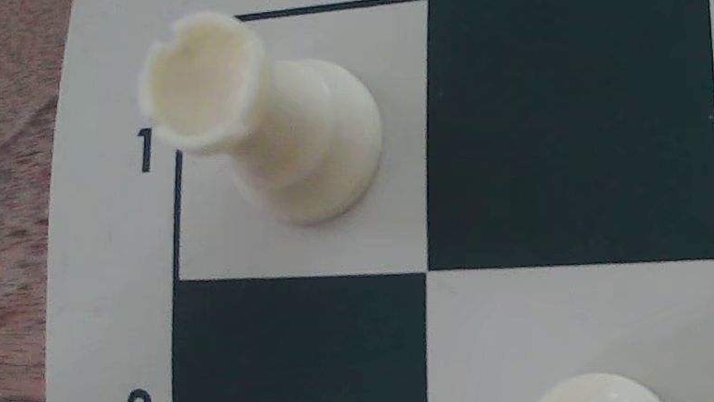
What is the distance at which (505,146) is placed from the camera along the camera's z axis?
0.470 feet

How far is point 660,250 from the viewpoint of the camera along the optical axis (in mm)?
134

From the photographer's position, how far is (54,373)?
0.532 ft

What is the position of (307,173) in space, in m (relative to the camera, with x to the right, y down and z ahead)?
(-0.006, -0.003, 0.140)

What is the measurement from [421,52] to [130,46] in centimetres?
4.7

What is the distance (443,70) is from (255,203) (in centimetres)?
3.0

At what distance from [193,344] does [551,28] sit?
6.4 centimetres

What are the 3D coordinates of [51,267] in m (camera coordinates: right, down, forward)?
(-0.047, 0.010, 0.165)

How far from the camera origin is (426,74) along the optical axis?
149 mm

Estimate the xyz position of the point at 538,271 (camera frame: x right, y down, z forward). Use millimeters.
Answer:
(22, 9, 139)

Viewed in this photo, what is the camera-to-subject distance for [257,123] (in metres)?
0.124

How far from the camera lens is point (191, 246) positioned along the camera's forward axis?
0.157 metres

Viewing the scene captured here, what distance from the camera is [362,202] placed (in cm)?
14.9

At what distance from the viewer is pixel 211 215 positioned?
0.156 metres

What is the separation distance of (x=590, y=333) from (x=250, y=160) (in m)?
0.046

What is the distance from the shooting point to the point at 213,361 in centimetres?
15.3

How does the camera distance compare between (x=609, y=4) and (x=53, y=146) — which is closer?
(x=609, y=4)

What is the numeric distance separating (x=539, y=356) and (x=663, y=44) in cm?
4.2

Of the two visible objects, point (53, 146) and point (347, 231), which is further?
point (53, 146)
